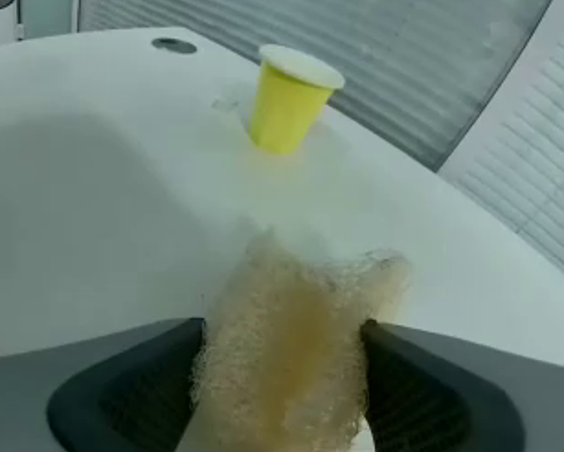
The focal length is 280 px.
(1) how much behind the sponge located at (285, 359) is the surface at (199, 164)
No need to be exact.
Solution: About 0.11 meters
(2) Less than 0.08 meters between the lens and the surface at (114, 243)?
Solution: No
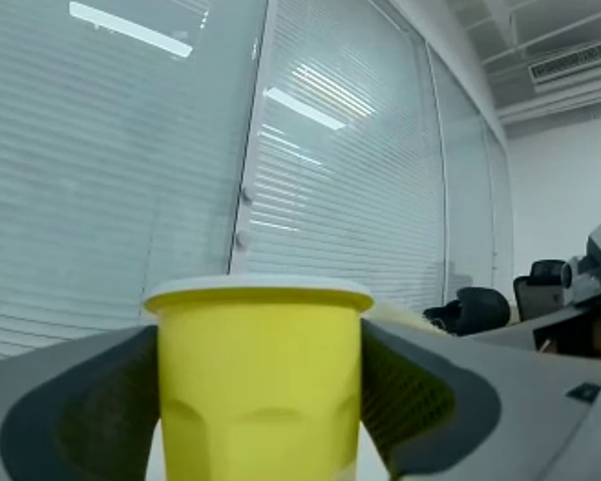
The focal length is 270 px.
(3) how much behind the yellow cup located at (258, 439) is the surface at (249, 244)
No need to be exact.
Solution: About 0.47 meters
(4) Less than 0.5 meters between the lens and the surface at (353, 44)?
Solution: No
